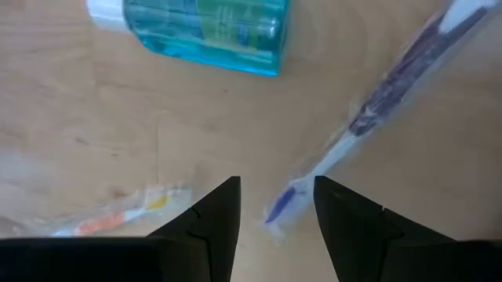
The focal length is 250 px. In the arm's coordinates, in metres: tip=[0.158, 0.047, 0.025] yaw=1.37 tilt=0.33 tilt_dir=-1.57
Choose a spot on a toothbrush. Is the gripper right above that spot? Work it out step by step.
Toothbrush: pixel (447, 30)
Going straight down, the gripper lands at: (291, 151)
Error right in the image ≈ 0.058 m
Error up in the image ≈ 0.062 m
Image right, in the arm's axes = (cos(yaw), sin(yaw)) = (cos(1.37), sin(1.37)) = (0.199, 0.980)
Image up, in the arm's axes = (-sin(yaw), cos(yaw)) = (-0.980, 0.199)
Move = error right · image right + error up · image up = 0.058 · (0.199, 0.980) + 0.062 · (-0.980, 0.199) = (-0.049, 0.069) m
New position = tip + move = (0.158, 0.047) + (-0.049, 0.069) = (0.109, 0.116) m
Length of the move = √((-0.049)² + 0.069²) = 0.085 m
Lined up (within 0.02 m)? 0.085 ≥ 0.02, so no
